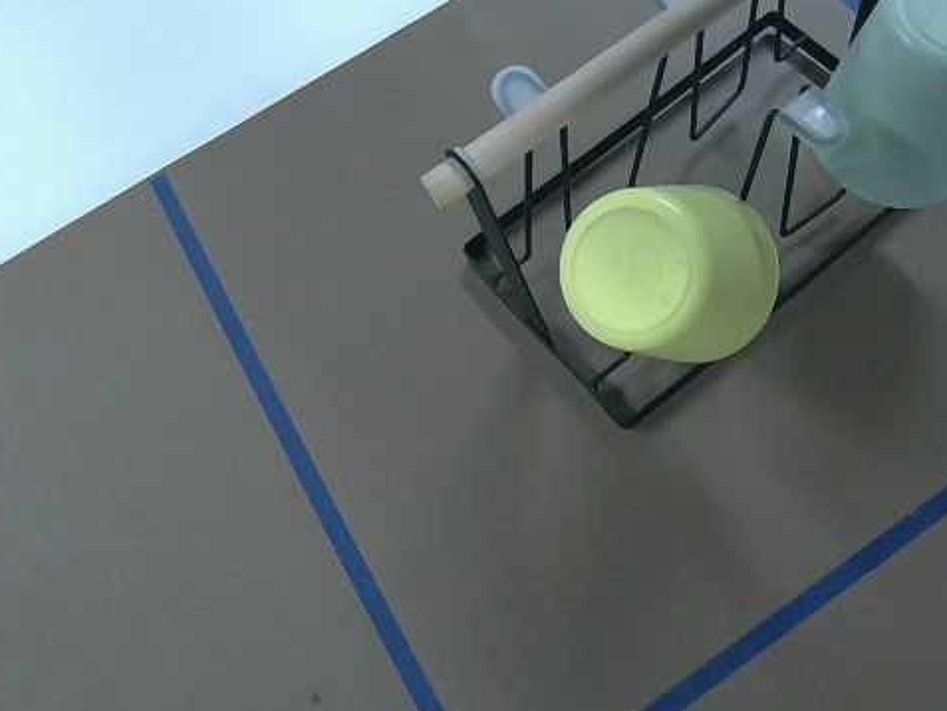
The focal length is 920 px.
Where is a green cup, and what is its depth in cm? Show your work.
Location: (666, 269)
Edge pixels: (670, 187), (670, 358)
Span in pixels = 358 - 187 = 171 px
True span ≈ 6.3 cm
Distance from the camera = focal length * true span / span in pixels = 920 * 6.3 / 171 = 33.9 cm
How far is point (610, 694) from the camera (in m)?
0.42
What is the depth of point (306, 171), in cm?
54.6
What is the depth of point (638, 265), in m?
0.32
